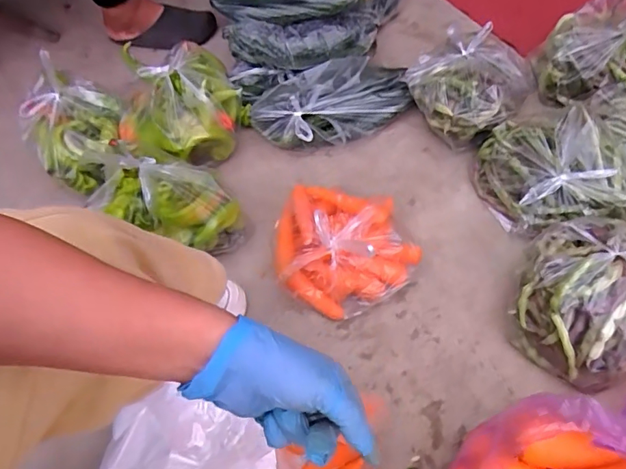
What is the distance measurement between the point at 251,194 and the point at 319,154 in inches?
7.09

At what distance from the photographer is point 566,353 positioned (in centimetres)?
67.3

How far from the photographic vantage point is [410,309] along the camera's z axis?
825mm

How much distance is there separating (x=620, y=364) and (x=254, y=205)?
731mm

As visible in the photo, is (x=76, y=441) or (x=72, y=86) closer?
(x=76, y=441)

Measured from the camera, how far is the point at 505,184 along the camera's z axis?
877mm

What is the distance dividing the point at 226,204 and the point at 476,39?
2.017ft

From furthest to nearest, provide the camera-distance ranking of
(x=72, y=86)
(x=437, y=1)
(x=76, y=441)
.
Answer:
(x=437, y=1) > (x=72, y=86) > (x=76, y=441)

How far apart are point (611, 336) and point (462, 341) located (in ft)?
0.722

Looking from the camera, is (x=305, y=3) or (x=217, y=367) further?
(x=305, y=3)

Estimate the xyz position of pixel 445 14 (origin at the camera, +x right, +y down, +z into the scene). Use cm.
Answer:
(39.5, -65.6, 138.4)

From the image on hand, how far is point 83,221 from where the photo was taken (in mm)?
397

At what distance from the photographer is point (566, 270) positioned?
679mm

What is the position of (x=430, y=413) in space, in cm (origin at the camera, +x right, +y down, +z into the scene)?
(18.4, 27.8, 72.7)

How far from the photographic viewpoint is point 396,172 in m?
1.021

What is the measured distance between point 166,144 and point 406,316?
588 mm

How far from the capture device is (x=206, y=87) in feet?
3.614

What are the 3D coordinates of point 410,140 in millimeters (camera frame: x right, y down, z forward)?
(221, -212, 1049)

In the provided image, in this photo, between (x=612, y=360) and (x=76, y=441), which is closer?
(x=612, y=360)

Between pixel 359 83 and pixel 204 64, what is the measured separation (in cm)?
35.5

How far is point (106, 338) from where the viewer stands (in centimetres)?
28.4

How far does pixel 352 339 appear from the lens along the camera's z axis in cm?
81.0

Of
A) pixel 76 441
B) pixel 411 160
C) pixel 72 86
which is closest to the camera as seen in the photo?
pixel 76 441
